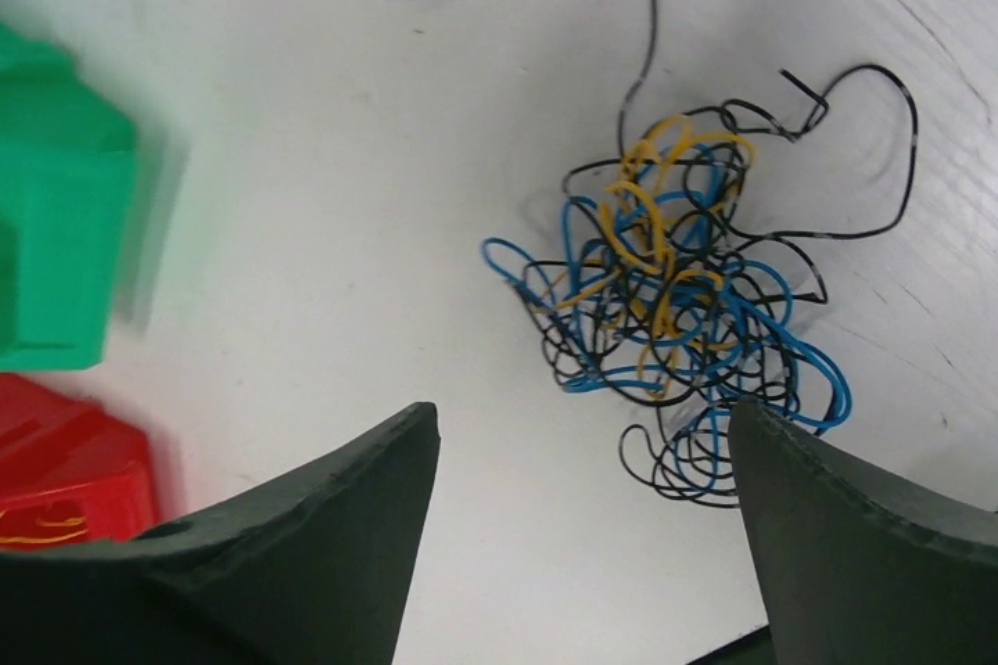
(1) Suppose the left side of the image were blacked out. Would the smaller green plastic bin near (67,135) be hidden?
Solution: yes
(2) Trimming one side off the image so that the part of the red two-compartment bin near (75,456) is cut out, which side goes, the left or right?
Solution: left
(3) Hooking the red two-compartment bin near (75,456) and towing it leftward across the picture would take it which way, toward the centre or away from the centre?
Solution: away from the centre
